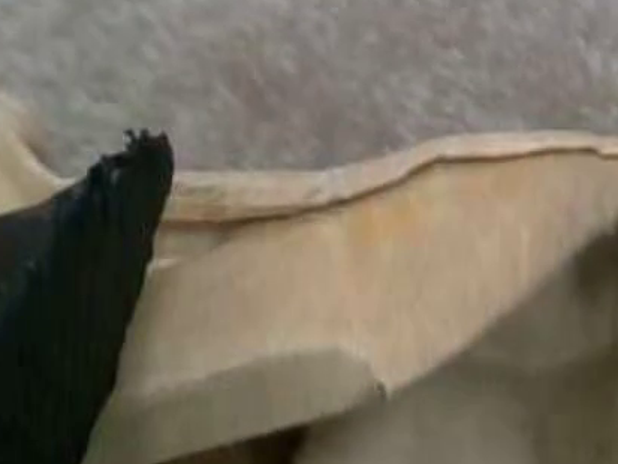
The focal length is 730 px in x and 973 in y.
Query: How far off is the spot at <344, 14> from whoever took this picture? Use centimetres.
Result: 21.1
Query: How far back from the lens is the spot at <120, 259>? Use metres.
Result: 0.112
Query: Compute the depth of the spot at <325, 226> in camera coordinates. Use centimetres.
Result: 12.3
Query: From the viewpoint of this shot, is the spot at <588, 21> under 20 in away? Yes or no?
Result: yes
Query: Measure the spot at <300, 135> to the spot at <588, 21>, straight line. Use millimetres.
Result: 88
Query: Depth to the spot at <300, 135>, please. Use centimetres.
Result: 19.3
